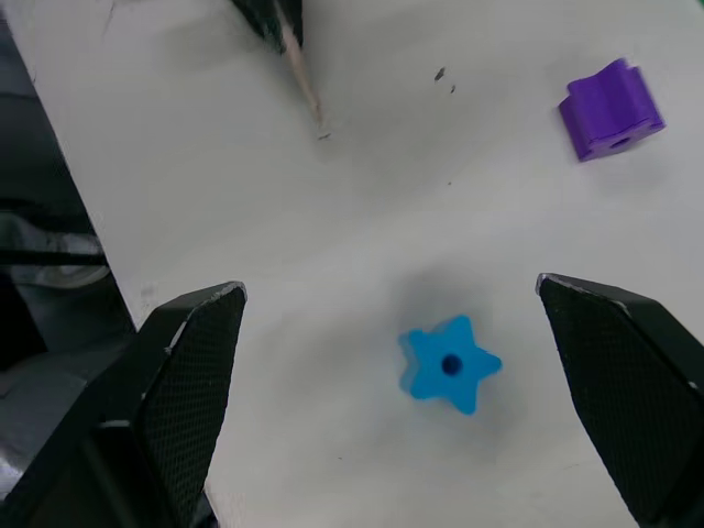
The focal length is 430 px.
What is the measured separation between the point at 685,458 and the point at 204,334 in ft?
0.253

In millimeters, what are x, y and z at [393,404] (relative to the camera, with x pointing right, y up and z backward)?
(15, -54, -163)

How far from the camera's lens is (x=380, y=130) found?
7.49 inches

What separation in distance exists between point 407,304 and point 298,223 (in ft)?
0.181

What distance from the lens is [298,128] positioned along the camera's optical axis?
0.617 feet

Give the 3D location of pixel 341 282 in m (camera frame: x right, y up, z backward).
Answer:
(-0.005, -0.009, -0.174)

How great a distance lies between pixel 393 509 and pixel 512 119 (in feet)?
0.554

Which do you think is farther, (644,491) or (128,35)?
(128,35)

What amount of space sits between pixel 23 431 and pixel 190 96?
0.230m

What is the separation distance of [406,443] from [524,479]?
0.041 metres

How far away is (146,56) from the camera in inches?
7.58

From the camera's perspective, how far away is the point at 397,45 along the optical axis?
0.201 meters

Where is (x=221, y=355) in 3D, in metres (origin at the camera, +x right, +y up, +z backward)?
(-0.027, -0.019, -0.087)

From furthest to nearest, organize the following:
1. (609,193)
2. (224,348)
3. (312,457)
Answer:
(609,193) > (312,457) > (224,348)

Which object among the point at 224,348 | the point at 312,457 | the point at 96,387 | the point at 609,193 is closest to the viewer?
the point at 96,387

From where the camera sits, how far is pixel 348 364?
0.166 m

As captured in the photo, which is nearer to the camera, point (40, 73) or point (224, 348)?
point (224, 348)

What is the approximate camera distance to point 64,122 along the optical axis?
184mm

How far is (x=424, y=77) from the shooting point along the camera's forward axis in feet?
0.649

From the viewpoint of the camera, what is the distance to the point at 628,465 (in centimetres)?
7.1

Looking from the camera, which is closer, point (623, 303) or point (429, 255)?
point (623, 303)

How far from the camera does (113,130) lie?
185 mm

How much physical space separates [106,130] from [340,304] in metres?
0.126
